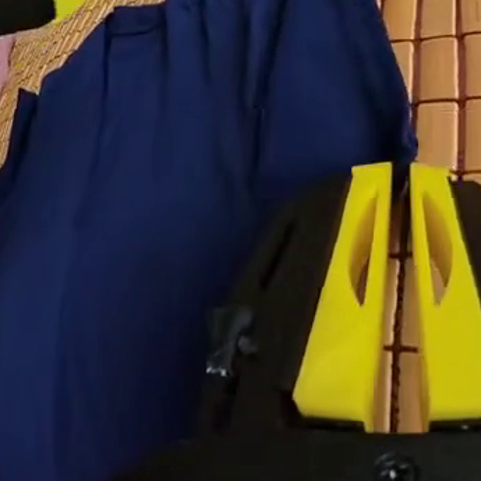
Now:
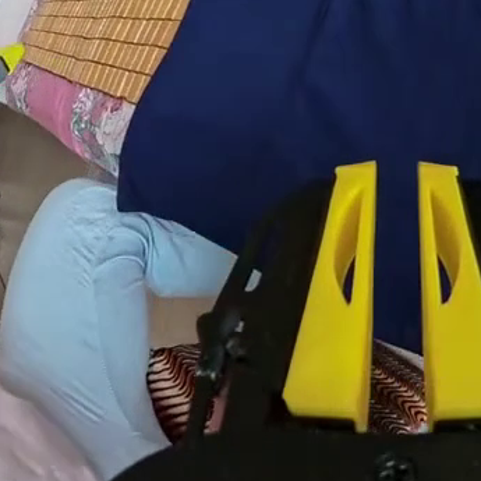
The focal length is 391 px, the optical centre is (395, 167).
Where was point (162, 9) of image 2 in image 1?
out of view
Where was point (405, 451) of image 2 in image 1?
on the gripper
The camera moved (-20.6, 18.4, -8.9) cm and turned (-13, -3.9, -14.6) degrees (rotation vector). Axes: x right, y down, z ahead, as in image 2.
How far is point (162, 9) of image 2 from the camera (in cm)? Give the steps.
Match in image 1: out of view, so can't triangulate
Estimated depth ~ 42.3 cm
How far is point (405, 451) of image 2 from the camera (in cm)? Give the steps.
Match in image 1: it moves with the camera, so can't triangulate
Estimated depth ~ 4.7 cm
